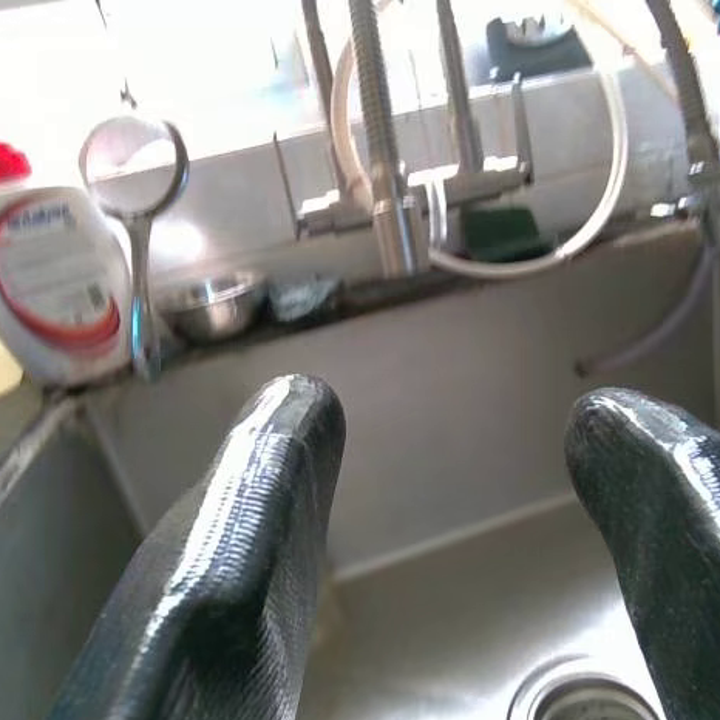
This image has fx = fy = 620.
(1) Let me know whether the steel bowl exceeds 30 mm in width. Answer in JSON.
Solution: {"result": true}
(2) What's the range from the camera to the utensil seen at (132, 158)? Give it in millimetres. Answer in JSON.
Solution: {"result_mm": 458}
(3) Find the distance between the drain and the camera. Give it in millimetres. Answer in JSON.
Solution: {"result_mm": 416}
